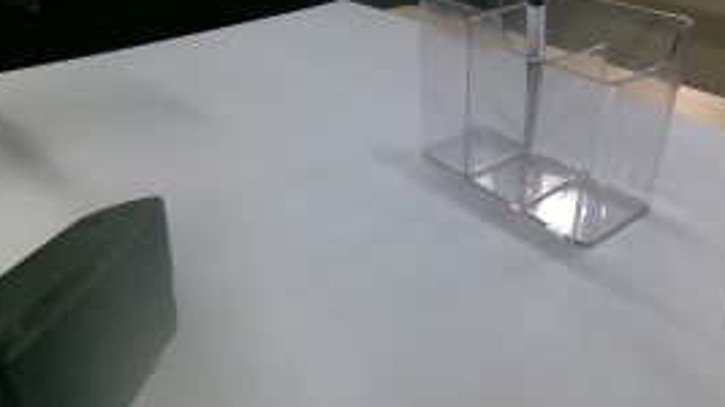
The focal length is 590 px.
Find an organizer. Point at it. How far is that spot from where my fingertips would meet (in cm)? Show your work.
Where the fingertips would meet: at (450, 212), depth ≈ 11.2 cm
Organizer: at (555, 104), depth ≈ 26.4 cm
Ahead = object depth − fingertip depth = 26.4 − 11.2 = 15.2 cm
Right of the fingertips ≈ 5.9 cm
Down from the fingertips ≈ -3.9 cm
Straight-line distance = √(ahead² + right² + down²) = √(15.2² + 5.9² + (-3.9)²) = 16.8 cm
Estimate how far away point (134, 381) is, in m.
0.070
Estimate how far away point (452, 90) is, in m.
0.320
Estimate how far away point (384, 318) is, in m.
0.247
